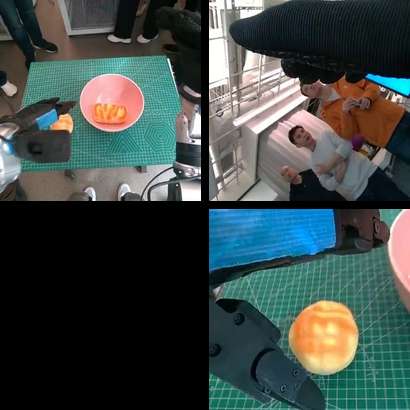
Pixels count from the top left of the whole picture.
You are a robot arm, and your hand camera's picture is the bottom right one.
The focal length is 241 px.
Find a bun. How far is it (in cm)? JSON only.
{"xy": [324, 336], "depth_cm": 23.5}
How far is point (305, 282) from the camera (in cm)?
33.8
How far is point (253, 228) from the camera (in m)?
0.06
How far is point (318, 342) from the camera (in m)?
0.23
